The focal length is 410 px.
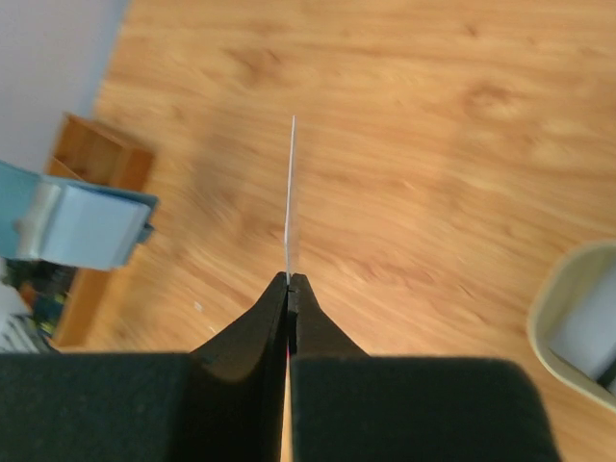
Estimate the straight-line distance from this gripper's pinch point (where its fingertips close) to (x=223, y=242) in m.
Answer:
0.402

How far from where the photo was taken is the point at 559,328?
0.305m

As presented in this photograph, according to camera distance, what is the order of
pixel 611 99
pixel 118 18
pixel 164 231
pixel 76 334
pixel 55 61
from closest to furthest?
pixel 611 99 → pixel 164 231 → pixel 76 334 → pixel 55 61 → pixel 118 18

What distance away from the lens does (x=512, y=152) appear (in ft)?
1.153

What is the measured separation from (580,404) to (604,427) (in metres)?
0.019

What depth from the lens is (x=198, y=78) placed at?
625mm

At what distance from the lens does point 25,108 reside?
0.768 m

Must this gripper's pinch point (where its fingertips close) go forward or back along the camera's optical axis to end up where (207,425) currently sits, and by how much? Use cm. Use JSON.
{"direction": "back", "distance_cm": 10.8}

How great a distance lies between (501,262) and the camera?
34.3cm

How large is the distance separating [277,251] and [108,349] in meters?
0.363

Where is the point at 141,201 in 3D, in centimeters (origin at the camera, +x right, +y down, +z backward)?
(-16.0, -2.8, -39.6)

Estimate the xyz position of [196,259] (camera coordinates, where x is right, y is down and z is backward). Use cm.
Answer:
(-15.0, 3.8, -56.2)

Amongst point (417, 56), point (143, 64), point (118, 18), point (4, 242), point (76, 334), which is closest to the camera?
point (4, 242)

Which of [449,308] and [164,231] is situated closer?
[449,308]

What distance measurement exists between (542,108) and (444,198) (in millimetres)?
108

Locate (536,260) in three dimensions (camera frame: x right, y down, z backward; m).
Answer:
(0.183, 0.023, -0.328)

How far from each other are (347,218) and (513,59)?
0.211m

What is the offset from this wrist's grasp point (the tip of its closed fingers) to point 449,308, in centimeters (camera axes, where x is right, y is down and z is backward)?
(12.9, 4.9, -21.3)

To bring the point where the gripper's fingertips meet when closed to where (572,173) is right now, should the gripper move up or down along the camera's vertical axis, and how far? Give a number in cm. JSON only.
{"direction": "up", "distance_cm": 6.4}

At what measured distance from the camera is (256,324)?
0.095 metres

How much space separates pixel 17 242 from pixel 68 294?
327 mm

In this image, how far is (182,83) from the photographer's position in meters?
0.648

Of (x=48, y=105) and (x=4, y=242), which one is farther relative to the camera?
(x=48, y=105)

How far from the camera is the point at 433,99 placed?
0.400 m

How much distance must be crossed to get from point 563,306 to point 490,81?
0.670 ft

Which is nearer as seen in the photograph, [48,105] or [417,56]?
[417,56]

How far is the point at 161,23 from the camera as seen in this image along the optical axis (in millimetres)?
715
